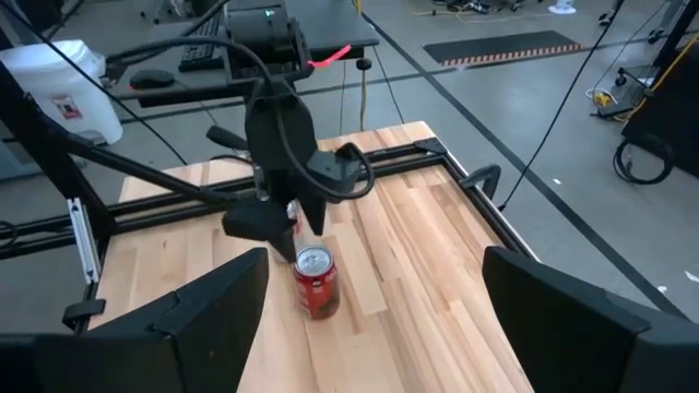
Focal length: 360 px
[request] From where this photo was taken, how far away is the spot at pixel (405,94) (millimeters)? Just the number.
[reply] 2874
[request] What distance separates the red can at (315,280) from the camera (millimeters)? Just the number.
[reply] 486
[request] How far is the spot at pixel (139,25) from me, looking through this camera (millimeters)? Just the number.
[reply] 3861
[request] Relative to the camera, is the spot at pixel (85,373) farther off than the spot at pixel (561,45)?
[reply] No.
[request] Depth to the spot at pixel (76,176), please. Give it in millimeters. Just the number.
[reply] 599
